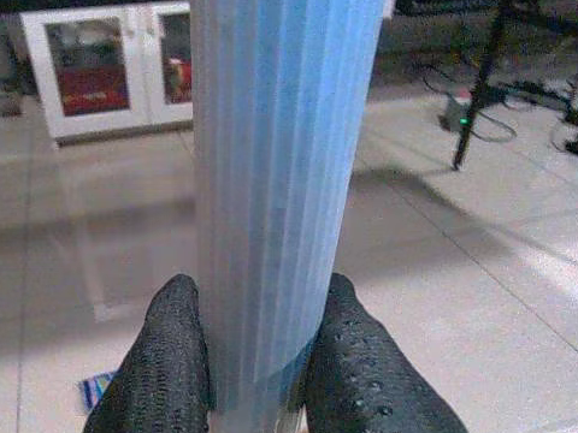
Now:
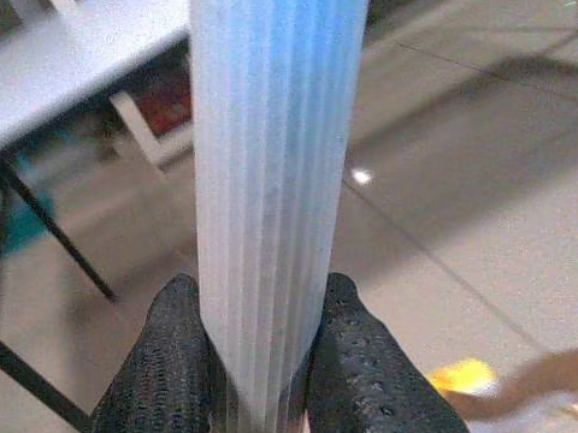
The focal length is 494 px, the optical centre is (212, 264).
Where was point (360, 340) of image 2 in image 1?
on the gripper
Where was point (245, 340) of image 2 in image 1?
moved
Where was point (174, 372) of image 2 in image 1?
on the gripper
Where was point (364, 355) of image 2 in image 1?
on the gripper
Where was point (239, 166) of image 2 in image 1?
moved
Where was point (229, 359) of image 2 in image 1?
moved
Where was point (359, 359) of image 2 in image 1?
on the gripper
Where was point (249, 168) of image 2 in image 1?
moved
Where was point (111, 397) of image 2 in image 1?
on the gripper
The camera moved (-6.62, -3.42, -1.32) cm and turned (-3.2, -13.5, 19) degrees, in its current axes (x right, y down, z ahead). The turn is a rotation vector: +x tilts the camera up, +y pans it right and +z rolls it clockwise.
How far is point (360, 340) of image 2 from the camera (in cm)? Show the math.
Same point in image 1: it moves with the camera, so can't triangulate
Depth: about 6.8 cm
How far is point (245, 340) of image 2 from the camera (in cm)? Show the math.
Same point in image 1: it moved, so can't triangulate
Depth: about 7.5 cm
